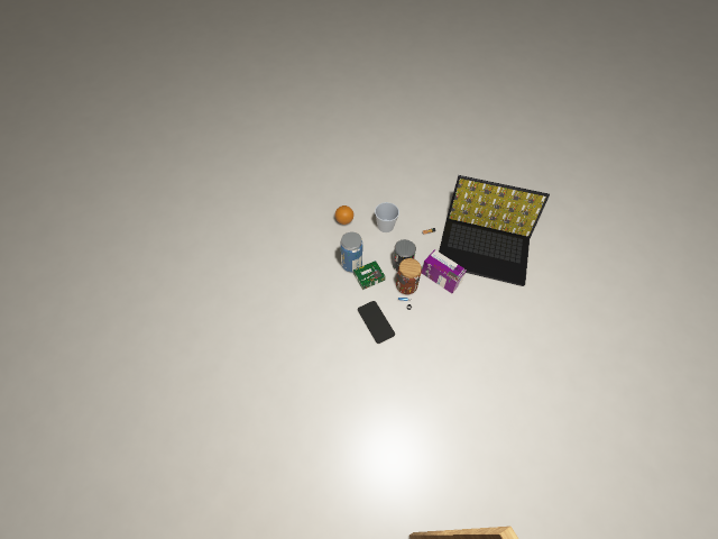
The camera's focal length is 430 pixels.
1. What's the camera's distance to the jar at pixel 408,276?
1. 1.37 meters
2. 0.89 meters
1.
2. Compute the depth of the laptop at pixel 491,228 in camera coordinates.
1. 3.25 meters
2. 1.60 meters
2.
3. closest to cam between pixel 132,394 and the cup at pixel 386,213?
1. pixel 132,394
2. the cup at pixel 386,213
1.
